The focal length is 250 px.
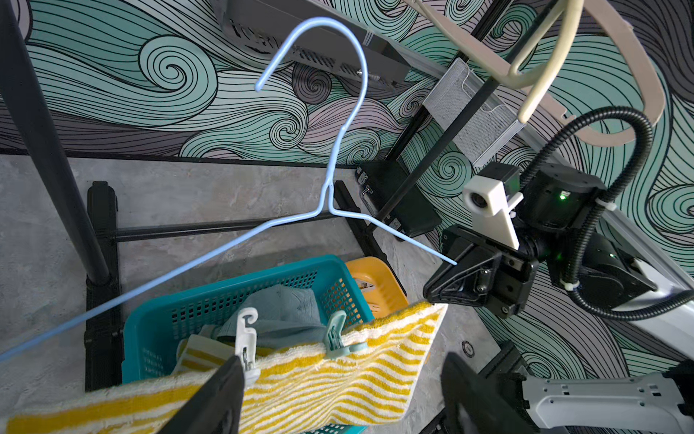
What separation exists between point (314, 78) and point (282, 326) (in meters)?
0.573

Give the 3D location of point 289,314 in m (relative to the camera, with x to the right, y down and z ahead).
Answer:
(-0.103, 0.163, 0.442)

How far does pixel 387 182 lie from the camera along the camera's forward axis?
0.882 m

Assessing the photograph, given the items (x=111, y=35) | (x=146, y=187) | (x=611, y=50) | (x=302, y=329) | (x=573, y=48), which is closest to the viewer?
(x=302, y=329)

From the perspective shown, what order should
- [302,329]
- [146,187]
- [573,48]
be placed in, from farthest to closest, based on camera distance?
[573,48] > [146,187] > [302,329]

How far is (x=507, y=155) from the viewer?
0.752 m

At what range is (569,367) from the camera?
2.246ft

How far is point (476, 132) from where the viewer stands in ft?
2.410

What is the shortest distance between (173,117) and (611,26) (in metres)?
0.759

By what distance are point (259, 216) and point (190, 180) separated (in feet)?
0.574

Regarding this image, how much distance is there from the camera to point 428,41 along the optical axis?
735 millimetres

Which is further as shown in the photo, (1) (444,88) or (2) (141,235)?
(1) (444,88)

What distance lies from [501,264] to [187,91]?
66.4 cm

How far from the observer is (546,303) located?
0.711m

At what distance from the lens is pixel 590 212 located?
0.266 meters

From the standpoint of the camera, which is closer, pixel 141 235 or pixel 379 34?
pixel 141 235

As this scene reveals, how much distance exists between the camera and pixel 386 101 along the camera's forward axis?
84.2 cm

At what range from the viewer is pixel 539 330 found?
72.9cm

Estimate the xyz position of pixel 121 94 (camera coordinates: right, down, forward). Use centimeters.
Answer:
(-45.3, -23.0, 49.7)

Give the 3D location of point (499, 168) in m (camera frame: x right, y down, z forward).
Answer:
(0.152, -0.045, 0.252)

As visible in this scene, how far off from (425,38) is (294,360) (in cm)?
82.9

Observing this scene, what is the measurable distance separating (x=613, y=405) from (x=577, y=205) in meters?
0.343
